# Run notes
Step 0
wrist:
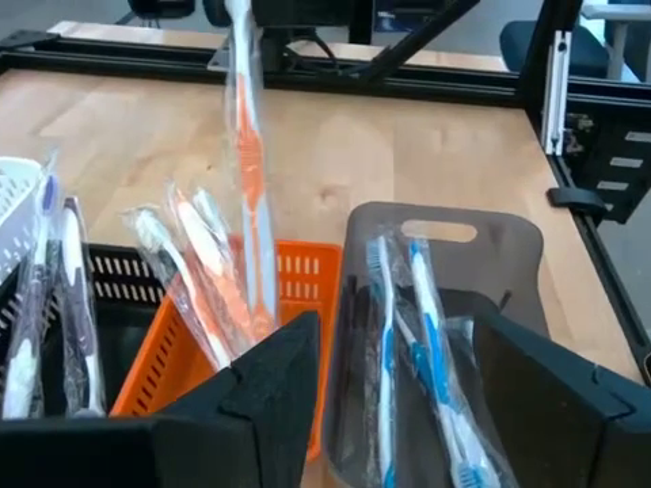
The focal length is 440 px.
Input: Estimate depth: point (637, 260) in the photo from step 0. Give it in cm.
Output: 153.9 cm.
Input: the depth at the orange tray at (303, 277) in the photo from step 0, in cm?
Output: 33.7 cm.
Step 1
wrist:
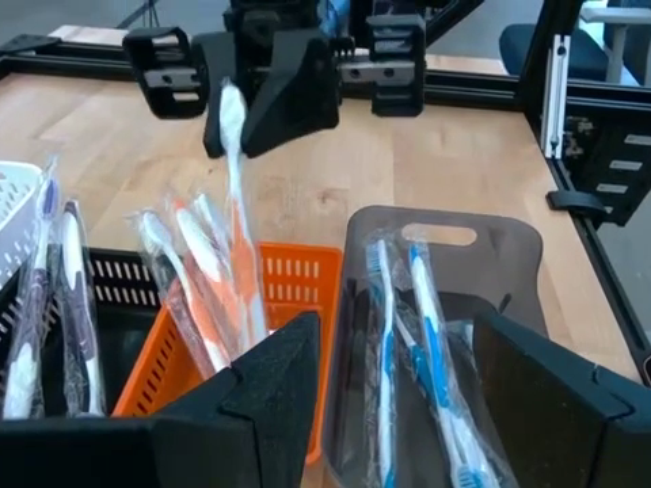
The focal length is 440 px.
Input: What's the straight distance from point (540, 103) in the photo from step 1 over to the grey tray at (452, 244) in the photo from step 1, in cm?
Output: 35.4 cm.
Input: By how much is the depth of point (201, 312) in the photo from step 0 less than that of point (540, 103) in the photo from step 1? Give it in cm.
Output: 28.0 cm.
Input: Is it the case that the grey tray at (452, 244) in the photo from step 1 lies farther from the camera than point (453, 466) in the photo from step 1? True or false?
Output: True.
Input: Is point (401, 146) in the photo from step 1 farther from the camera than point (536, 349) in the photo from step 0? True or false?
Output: True.
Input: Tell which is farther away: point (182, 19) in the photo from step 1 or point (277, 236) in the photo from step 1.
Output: Point (182, 19) in the photo from step 1.
